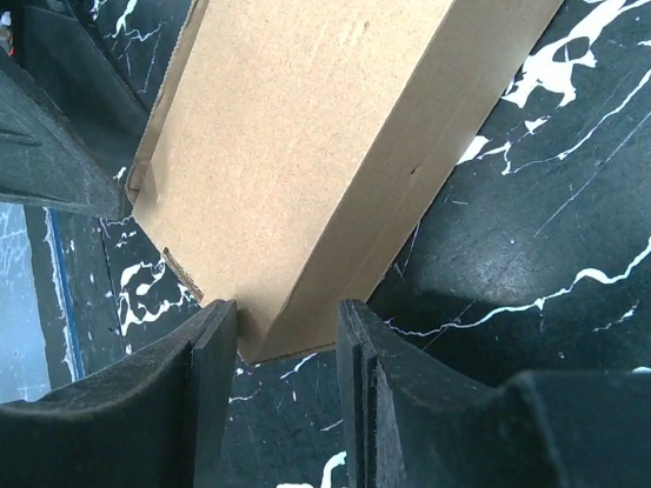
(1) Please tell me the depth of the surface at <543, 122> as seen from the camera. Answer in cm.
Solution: about 14 centimeters
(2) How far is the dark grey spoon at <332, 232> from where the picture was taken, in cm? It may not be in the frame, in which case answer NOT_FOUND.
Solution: NOT_FOUND
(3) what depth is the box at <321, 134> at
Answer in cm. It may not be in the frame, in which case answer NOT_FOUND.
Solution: about 13 centimeters
